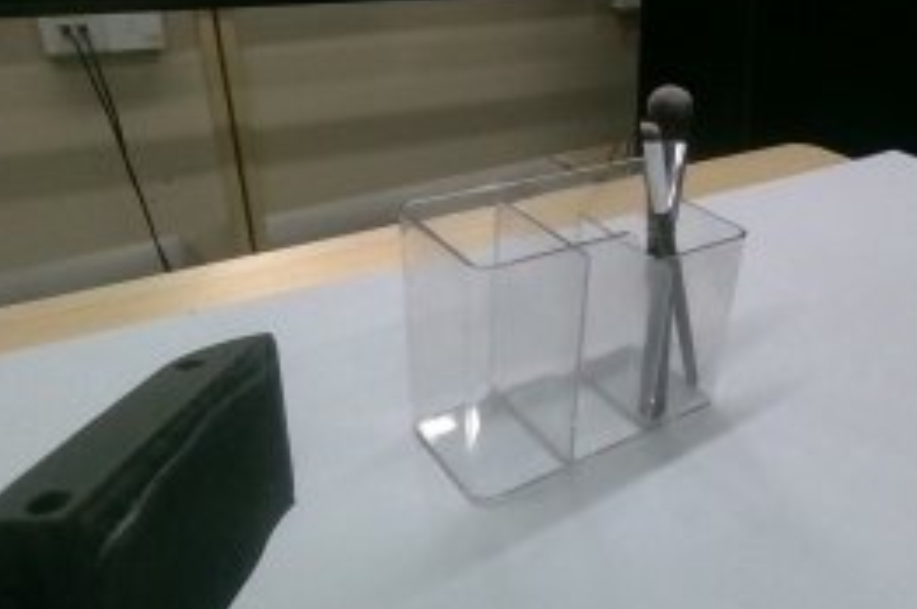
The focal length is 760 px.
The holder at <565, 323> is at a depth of 0.26 metres.
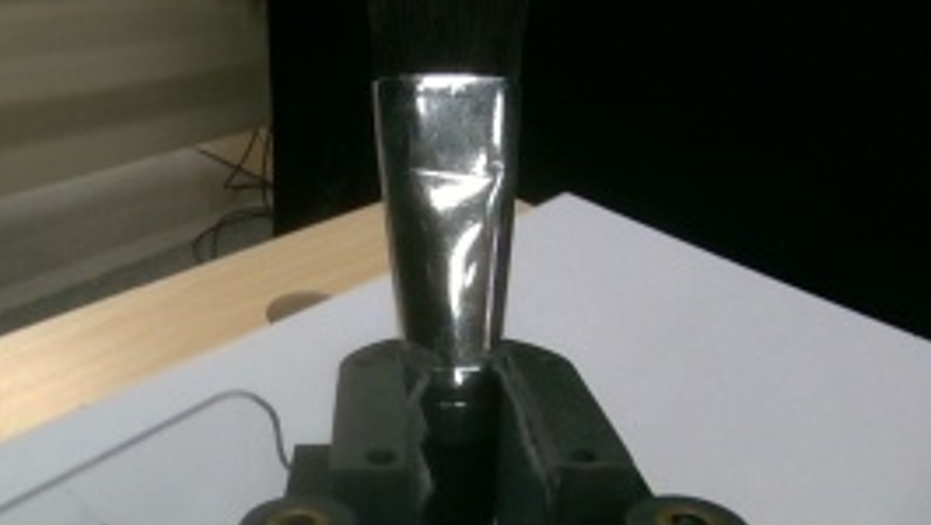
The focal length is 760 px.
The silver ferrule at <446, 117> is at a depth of 0.08 metres.
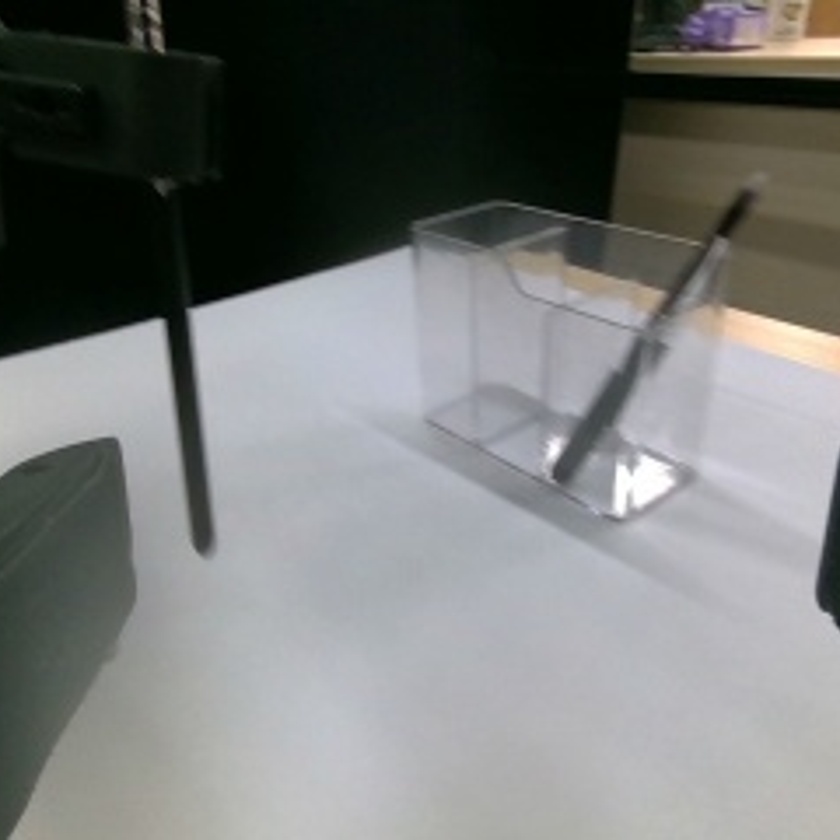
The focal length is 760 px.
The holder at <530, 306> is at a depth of 0.30 metres.
